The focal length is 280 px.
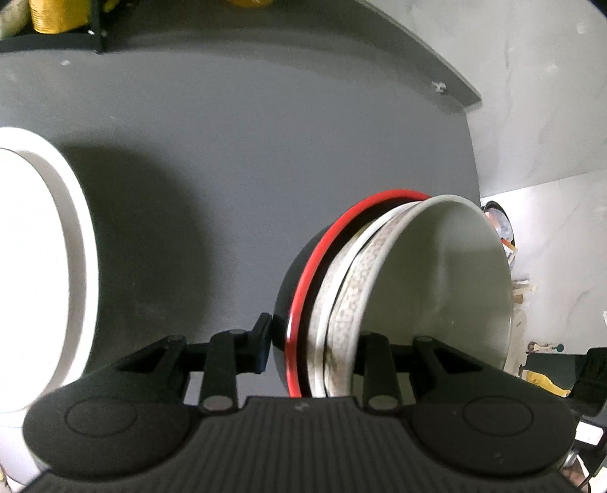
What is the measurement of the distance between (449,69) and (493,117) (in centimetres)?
20.2

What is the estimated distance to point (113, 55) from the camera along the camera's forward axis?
0.548 feet

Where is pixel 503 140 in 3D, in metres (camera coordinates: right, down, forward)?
(0.504, -0.274, 0.534)

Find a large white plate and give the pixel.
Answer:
[41,265]

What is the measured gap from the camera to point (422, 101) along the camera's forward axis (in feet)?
1.209

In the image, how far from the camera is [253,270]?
216 millimetres

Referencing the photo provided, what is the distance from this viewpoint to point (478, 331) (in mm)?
168

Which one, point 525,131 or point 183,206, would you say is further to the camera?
point 525,131

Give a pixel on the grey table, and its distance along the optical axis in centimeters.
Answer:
[227, 151], 21.5 centimeters

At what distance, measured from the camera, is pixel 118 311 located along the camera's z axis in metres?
0.164

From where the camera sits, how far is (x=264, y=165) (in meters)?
0.230

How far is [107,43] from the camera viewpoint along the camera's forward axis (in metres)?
0.163

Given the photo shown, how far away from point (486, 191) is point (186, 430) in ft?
3.542

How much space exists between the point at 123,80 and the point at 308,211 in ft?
0.675

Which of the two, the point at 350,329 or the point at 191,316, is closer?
the point at 350,329

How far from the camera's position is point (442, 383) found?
2.49 inches

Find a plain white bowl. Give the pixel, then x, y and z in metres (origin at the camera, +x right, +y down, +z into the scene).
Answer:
(436,273), at (0.094, 0.016, 0.182)

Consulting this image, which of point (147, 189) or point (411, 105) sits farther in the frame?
point (411, 105)

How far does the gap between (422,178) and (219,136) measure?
0.831 ft

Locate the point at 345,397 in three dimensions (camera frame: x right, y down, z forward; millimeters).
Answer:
(11, 35, 62)
